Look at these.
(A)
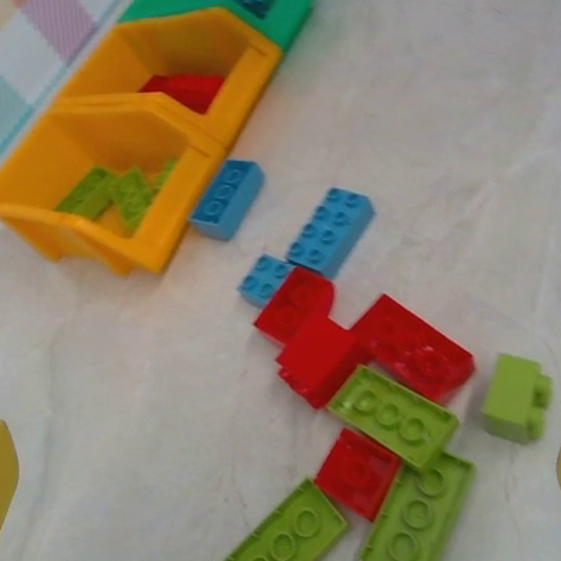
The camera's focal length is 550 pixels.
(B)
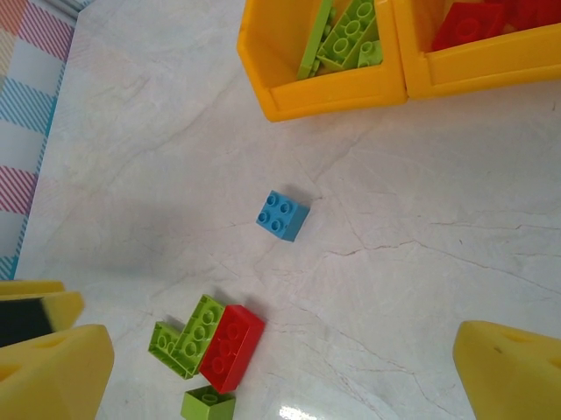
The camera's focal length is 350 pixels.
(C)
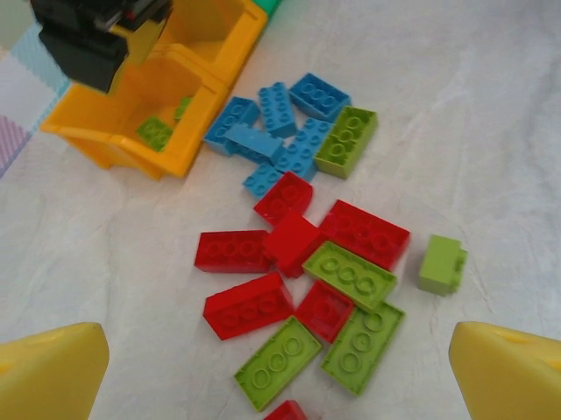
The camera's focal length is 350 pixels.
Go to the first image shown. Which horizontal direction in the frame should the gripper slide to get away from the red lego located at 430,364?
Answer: left
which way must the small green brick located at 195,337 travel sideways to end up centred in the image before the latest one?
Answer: right
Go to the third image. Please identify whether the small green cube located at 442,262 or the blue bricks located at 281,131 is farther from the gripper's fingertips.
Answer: the blue bricks
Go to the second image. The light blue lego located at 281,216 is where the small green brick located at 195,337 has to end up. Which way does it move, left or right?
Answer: right
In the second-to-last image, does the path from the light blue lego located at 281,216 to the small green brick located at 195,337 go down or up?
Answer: down
